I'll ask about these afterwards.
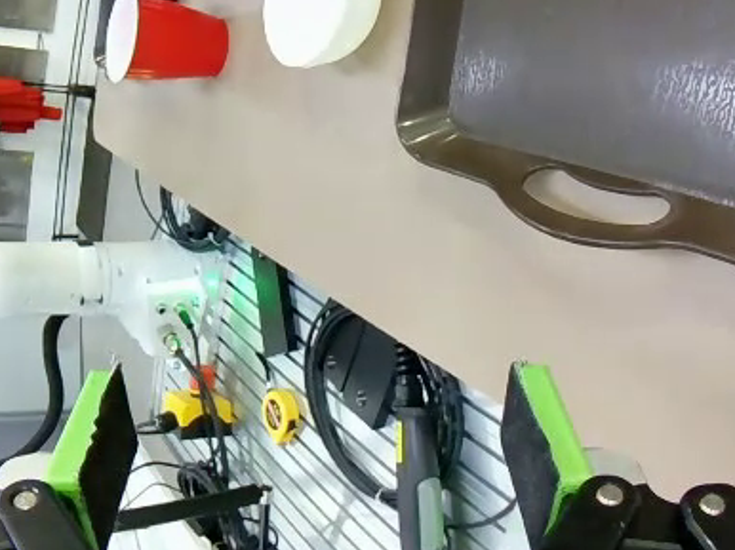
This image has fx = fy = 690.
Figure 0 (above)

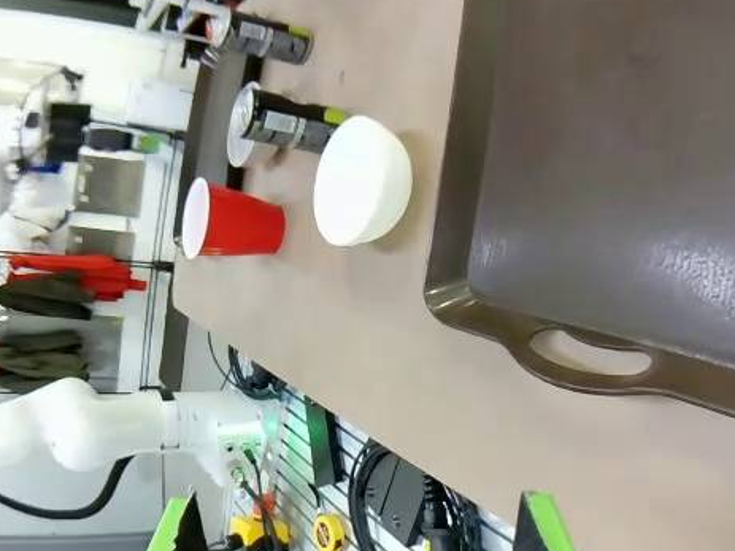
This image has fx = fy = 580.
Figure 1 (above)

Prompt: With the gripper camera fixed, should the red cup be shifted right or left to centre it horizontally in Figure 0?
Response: right

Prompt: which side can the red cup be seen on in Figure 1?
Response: left

